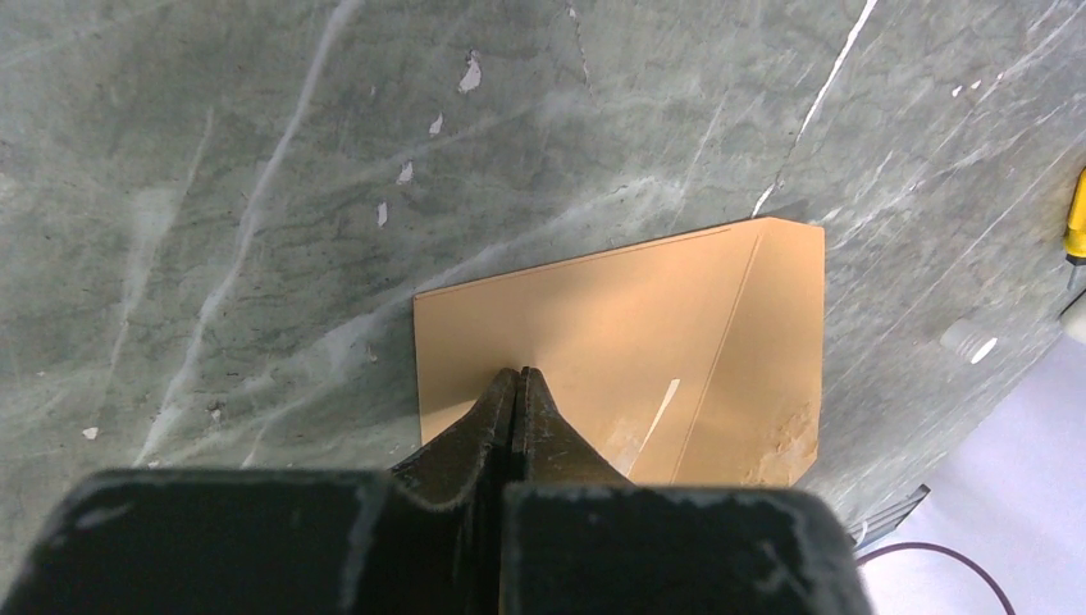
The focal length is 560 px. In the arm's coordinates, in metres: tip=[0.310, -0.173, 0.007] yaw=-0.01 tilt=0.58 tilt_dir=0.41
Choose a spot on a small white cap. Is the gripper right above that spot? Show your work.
Small white cap: at (963, 340)
Going straight down, the gripper lands at: (513, 368)
Error right in the image ≈ 0.292 m
Error up in the image ≈ -0.107 m (measured parallel to the ground, though from here the point appears above the landing spot)
Image right, in the arm's axes = (cos(yaw), sin(yaw)) = (cos(-0.01), sin(-0.01)) = (1.000, -0.010)
Image up, in the arm's axes = (-sin(yaw), cos(yaw)) = (0.010, 1.000)
Move = error right × image right + error up × image up = 0.292 × (1.000, -0.010) + (-0.107) × (0.010, 1.000) = (0.291, -0.110) m
Target = tip + move = (0.310, -0.173) + (0.291, -0.110) = (0.601, -0.283) m
Distance to move = √(0.291² + (-0.110)²) = 0.311 m
Lined up (within 0.02 m)? 0.311 ≥ 0.02, so no
